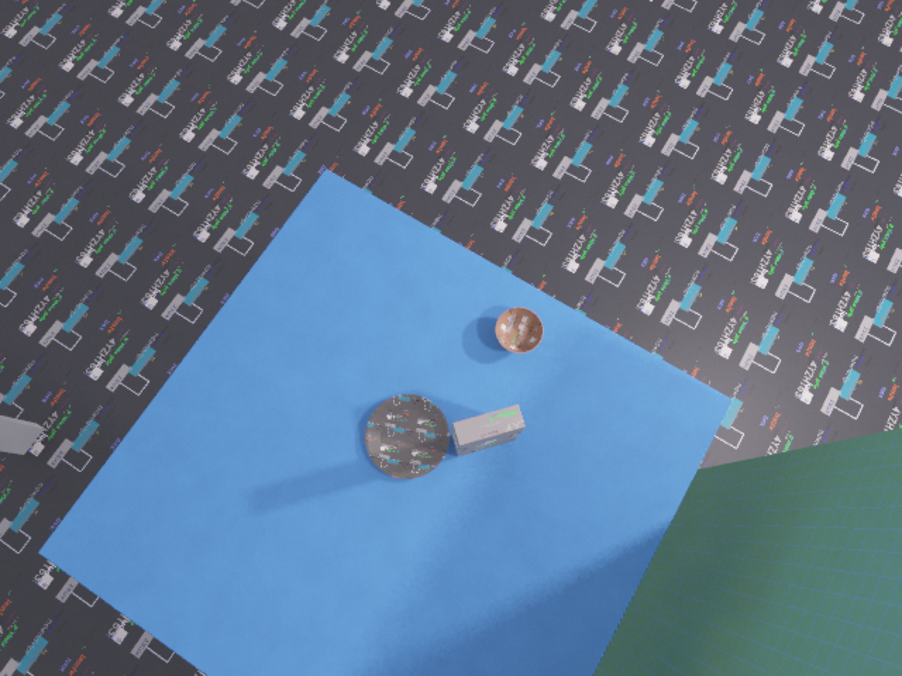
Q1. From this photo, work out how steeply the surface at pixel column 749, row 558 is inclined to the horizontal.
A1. roughly 90 deg

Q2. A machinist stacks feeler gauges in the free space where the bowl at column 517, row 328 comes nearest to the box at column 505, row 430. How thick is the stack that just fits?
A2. roughly 11.6 cm

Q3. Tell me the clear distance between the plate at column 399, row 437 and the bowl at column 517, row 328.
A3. roughly 15.6 cm

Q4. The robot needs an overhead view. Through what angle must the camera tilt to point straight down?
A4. roughly 16 deg

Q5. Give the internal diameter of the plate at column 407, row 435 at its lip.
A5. roughly 14.0 cm

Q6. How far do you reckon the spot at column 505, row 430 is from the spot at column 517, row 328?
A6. roughly 27.0 cm

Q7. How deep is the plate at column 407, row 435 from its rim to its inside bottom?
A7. roughly 0.8 cm

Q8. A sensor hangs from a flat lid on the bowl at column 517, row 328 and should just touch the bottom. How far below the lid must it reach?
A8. roughly 2.9 cm

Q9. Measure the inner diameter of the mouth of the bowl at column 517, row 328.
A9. roughly 8.3 cm

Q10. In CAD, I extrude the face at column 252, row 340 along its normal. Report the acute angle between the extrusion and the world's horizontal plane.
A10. roughly 90 deg

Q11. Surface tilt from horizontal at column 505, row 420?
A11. roughly 0 deg

